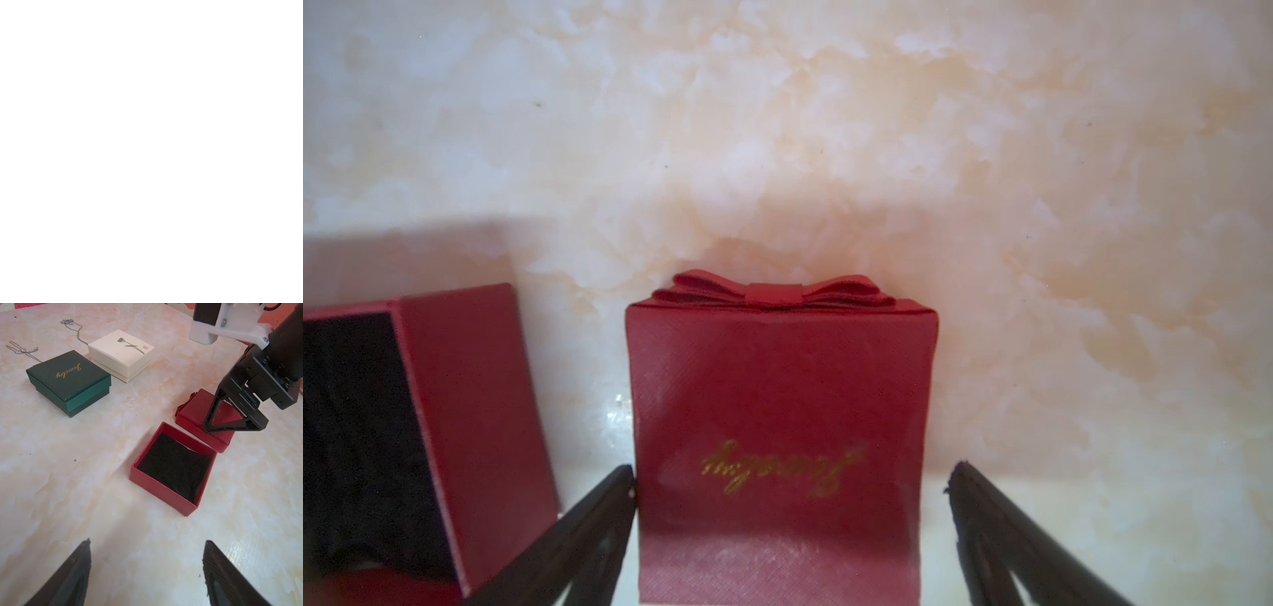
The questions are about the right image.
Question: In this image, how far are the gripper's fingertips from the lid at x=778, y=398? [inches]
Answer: 1.0 inches

